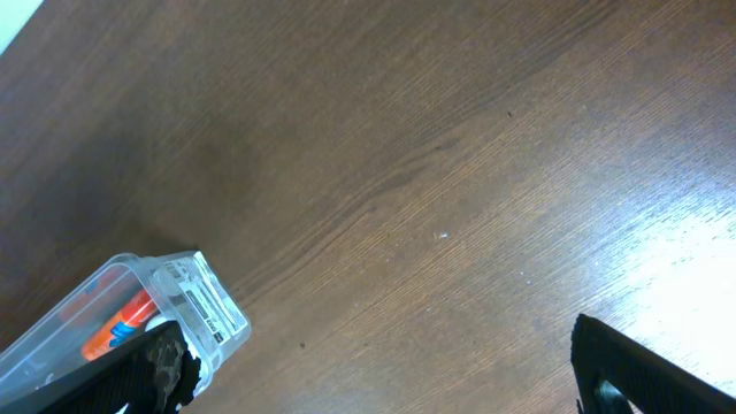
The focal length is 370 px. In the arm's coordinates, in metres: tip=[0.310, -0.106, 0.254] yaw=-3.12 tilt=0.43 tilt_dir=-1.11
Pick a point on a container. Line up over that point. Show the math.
Container: at (177, 280)
Spot straight below the gripper: (419, 230)
Offset right in the image ≈ -0.217 m
Offset up in the image ≈ -0.046 m
Image right, in the arm's axes = (cos(yaw), sin(yaw)) = (cos(-3.12), sin(-3.12)) = (-1.000, -0.022)
Image up, in the arm's axes = (-sin(yaw), cos(yaw)) = (0.022, -1.000)
Move = offset right · image right + offset up · image up = -0.217 · (-1.000, -0.022) + (-0.046) · (0.022, -1.000) = (0.216, 0.051) m
Target = tip + move = (0.310, -0.106) + (0.216, 0.051) = (0.526, -0.055) m
Length of the move = √(0.216² + 0.051²) = 0.222 m
Lined up to begin with (within 0.02 m)? 0.222 ≥ 0.02, so no
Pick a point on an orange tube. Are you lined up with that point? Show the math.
Orange tube: at (139, 309)
Spot straight below the gripper: (419, 230)
Offset right in the image ≈ -0.279 m
Offset up in the image ≈ -0.085 m
Image right, in the arm's axes = (cos(yaw), sin(yaw)) = (cos(-3.12), sin(-3.12)) = (-1.000, -0.022)
Image up, in the arm's axes = (-sin(yaw), cos(yaw)) = (0.022, -1.000)
Move = offset right · image right + offset up · image up = -0.279 · (-1.000, -0.022) + (-0.085) · (0.022, -1.000) = (0.277, 0.091) m
Target = tip + move = (0.310, -0.106) + (0.277, 0.091) = (0.587, -0.015) m
Length of the move = √(0.277² + 0.091²) = 0.292 m
Lined up (within 0.02 m)? 0.292 ≥ 0.02, so no
